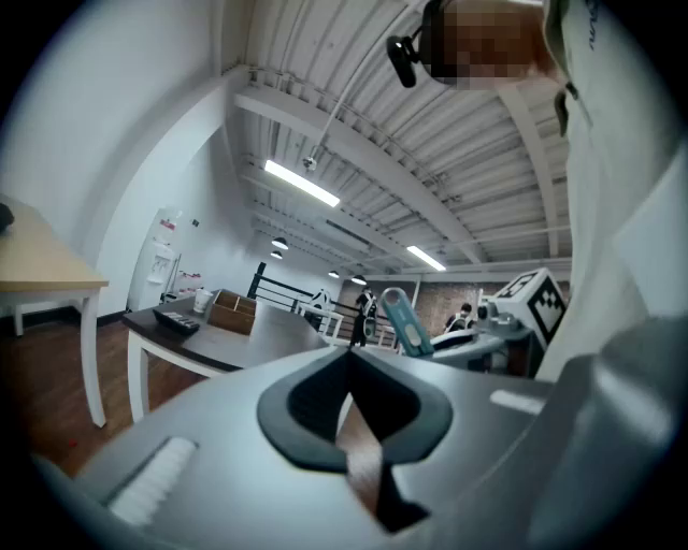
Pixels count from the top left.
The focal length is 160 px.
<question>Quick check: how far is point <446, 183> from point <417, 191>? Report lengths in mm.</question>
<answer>339 mm</answer>
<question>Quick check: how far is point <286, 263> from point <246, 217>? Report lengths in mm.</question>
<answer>1387 mm</answer>
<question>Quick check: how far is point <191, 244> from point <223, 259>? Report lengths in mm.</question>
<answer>1206 mm</answer>
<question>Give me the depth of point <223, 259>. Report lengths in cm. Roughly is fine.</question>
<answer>280 cm</answer>
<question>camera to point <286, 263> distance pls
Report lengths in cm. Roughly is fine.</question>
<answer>380 cm</answer>
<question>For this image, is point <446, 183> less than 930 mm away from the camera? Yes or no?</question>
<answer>no</answer>
